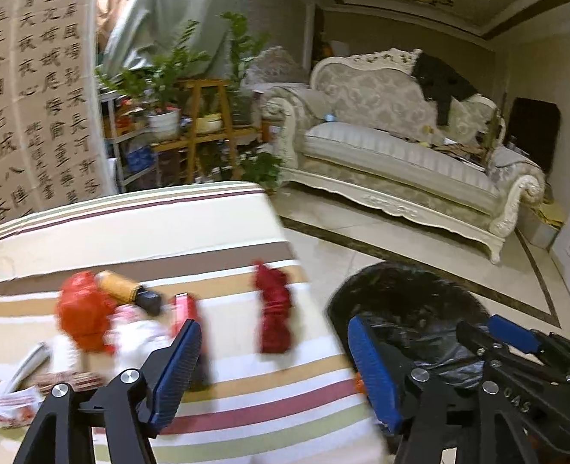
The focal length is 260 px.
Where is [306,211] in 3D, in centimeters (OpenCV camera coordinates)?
(12.8, -12.8, 160.3)

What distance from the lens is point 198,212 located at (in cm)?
32.4

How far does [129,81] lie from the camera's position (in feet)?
2.991

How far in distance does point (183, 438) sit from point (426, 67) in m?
2.332

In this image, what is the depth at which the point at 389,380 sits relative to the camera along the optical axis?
0.233ft

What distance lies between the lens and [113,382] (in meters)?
0.060

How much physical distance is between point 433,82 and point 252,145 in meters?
1.837

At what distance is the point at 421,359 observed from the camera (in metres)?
0.297

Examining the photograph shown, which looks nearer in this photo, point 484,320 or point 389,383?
point 389,383

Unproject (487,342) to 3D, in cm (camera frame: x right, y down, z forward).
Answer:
(13.8, 6.9, 12.6)

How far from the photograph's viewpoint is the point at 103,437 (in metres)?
0.098

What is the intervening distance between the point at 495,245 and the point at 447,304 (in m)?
1.419

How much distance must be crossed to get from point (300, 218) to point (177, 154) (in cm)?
79.0

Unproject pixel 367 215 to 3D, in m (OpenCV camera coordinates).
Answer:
(0.529, -0.114, 1.625)

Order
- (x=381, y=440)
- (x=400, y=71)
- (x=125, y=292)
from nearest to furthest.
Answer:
1. (x=381, y=440)
2. (x=125, y=292)
3. (x=400, y=71)

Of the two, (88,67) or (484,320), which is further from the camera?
(88,67)

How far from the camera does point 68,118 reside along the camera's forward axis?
0.662m

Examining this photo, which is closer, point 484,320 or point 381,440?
point 381,440

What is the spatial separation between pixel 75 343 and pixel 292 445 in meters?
0.171

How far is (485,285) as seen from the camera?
1.146 metres

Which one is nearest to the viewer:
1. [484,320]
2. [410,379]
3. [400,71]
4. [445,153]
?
[410,379]

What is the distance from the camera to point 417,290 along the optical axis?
0.377 meters
